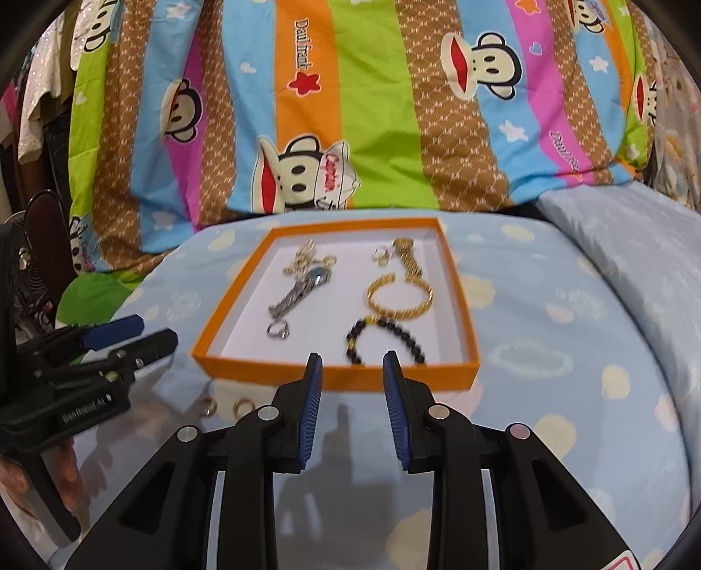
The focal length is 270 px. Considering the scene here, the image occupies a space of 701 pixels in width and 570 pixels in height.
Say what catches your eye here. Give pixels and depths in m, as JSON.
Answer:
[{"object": "orange-rimmed tray", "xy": [333, 377], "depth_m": 0.168}, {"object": "striped cartoon-monkey quilt", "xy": [351, 110], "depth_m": 0.439}, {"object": "bed", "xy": [570, 351], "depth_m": 0.169}]

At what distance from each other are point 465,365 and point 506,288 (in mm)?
133

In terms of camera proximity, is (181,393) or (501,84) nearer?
(181,393)

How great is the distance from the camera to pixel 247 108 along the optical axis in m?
0.43

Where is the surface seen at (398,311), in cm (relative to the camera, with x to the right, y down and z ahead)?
(3.9, 1.4, 22.6)

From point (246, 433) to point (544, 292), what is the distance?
28.0 cm

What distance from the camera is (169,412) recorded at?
17.1 cm

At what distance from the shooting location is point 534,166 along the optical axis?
375mm

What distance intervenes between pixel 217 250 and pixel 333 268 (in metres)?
0.20

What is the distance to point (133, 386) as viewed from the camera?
0.627 ft

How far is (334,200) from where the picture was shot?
466 millimetres

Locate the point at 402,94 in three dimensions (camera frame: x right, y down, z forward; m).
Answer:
(0.099, -0.391, 0.417)

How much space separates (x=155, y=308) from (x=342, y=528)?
0.32m

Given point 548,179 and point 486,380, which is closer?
point 486,380

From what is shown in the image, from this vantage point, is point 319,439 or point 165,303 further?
point 165,303

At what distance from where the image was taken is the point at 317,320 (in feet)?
0.78

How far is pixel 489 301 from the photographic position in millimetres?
229

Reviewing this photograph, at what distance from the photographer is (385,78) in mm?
416
